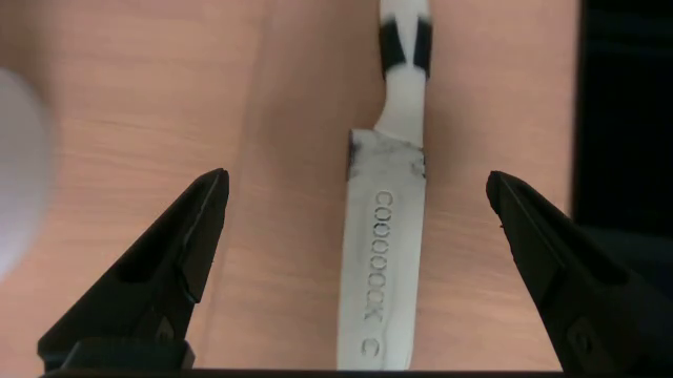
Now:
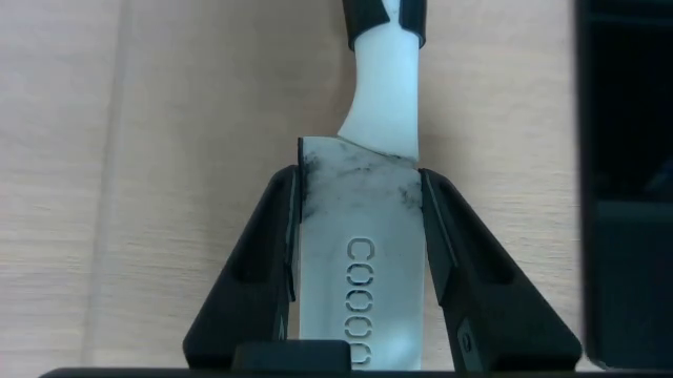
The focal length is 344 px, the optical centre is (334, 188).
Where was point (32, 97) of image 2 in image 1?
[185, 85]
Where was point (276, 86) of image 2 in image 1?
[351, 87]
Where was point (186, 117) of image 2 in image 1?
[286, 105]
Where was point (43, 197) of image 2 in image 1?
[187, 153]
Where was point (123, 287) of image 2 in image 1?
[234, 218]
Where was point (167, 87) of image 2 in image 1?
[274, 83]
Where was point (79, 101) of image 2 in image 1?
[214, 89]
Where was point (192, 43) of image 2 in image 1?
[294, 53]
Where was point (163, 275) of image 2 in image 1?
[261, 213]
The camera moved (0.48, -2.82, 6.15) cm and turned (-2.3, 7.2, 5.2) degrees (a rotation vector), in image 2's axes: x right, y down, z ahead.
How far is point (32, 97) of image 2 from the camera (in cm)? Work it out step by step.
Match in image 1: (185, 85)
Lens distortion: small
With the camera's turn undone = (185, 85) rotated by (2.3, -7.2, -5.2) degrees = (118, 79)
Parallax in x = 118 − 32 = 86 px
Pixels from centre = 118 − 334 = -216 px
Depth = (focal length × move right − pixels from centre × move ahead) ÷ parallax = (344 × 0.48 − (-216) × 6.15) ÷ 86 = (165.12 − (-1328.4)) ÷ 86 = 1493.52 ÷ 86 = 17.4 cm
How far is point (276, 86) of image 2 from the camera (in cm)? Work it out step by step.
Match in image 1: (351, 87)
Lens distortion: small
With the camera's turn undone = (351, 87) rotated by (2.3, -7.2, -5.2) degrees = (298, 72)
Parallax in x = 298 − 276 = 22 px
Pixels from centre = 298 − 334 = -36 px
Depth = (focal length × move right − pixels from centre × move ahead) ÷ parallax = (344 × 0.48 − (-36) × 6.15) ÷ 22 = (165.12 − (-221.4)) ÷ 22 = 386.52 ÷ 22 = 17.6 cm
